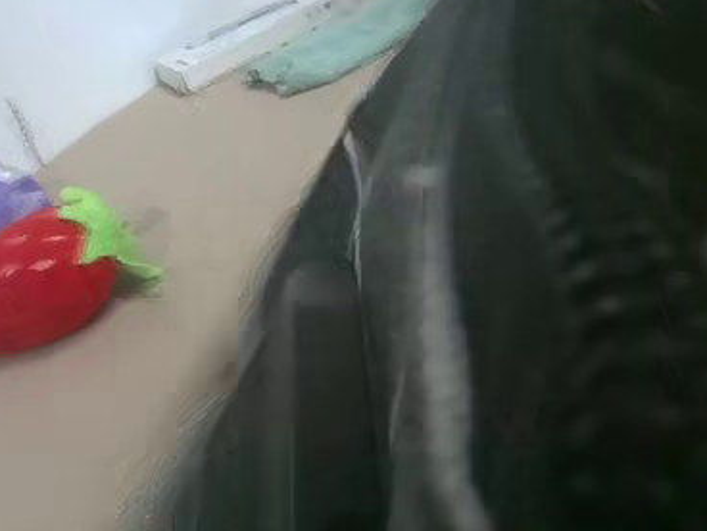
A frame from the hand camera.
Input: How far does the surface at [141, 316] sit from the surface at [204, 0]?
(1) 24.6 centimetres
(2) 51.5 centimetres
(3) 11.8 centimetres
(4) 5.6 centimetres
Output: 2
Input: Is the surface at [204, 0] at less than 140 centimetres from the camera?
(1) No
(2) Yes
Output: 2
Input: For this image, determine the depth of the surface at [586, 433].
(1) 32.0 centimetres
(2) 69.4 centimetres
(3) 14.7 centimetres
(4) 6.8 centimetres
Output: 4
